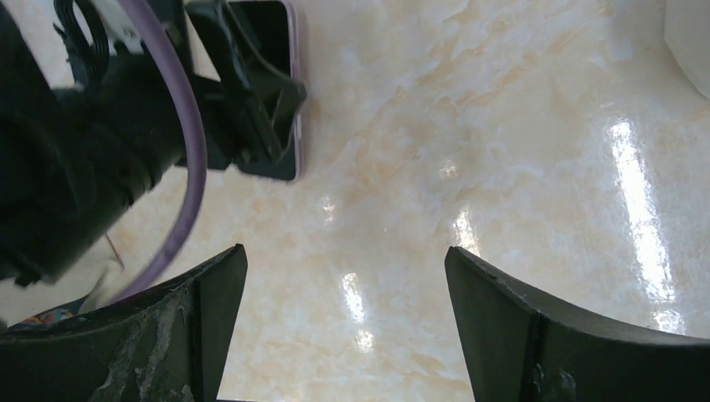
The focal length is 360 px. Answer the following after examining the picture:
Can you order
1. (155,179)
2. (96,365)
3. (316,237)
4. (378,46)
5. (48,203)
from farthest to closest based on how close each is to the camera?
(316,237), (378,46), (155,179), (48,203), (96,365)

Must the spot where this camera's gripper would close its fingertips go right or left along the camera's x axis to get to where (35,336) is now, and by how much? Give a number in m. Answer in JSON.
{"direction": "left", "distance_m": 0.048}

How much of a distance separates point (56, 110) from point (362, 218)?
22.1cm

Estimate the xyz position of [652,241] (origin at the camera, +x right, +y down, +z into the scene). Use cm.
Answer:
(19.0, 2.4, 22.8)

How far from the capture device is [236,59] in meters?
0.195

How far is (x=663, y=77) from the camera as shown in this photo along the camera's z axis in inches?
8.48

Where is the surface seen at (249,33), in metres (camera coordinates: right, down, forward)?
(-0.085, -0.137, 0.291)

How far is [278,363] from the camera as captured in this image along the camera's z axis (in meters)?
0.377

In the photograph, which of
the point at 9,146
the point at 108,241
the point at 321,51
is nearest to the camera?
the point at 9,146

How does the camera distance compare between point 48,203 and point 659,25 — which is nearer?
point 48,203

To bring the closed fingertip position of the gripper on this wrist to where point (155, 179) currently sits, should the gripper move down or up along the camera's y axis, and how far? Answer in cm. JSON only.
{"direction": "up", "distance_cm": 3.3}

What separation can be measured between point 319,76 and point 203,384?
0.868 feet

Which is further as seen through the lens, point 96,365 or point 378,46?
point 378,46

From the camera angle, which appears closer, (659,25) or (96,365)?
(96,365)

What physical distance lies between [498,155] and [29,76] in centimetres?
25.4

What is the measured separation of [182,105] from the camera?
0.505ft

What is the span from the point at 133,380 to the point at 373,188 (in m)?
0.246

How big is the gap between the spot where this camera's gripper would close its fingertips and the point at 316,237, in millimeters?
189

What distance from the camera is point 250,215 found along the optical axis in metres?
0.365

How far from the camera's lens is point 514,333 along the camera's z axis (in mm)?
88

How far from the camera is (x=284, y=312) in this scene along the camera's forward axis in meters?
0.364

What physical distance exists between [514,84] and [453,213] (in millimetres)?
101

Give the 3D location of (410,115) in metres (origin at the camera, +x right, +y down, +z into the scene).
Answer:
(0.043, -0.069, 0.283)

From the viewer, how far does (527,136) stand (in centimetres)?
25.1

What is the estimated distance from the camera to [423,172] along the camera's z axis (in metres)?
0.285

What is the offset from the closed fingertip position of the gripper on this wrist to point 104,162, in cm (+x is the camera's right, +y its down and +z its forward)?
(-11.4, -4.0, 1.9)

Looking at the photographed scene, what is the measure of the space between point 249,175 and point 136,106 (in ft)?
0.548
